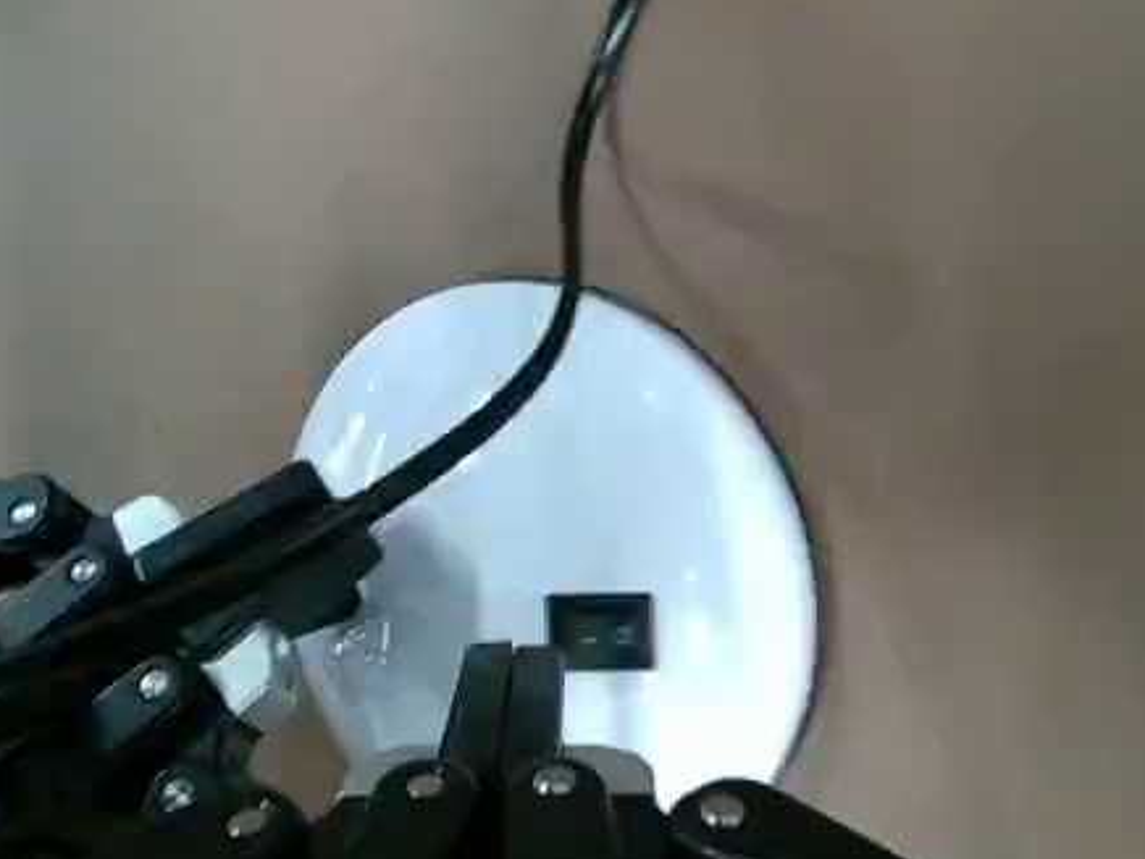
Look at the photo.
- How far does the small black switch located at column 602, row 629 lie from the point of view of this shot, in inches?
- Maybe 8.3 in.
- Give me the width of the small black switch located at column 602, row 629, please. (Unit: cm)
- My estimate is 1.6 cm.
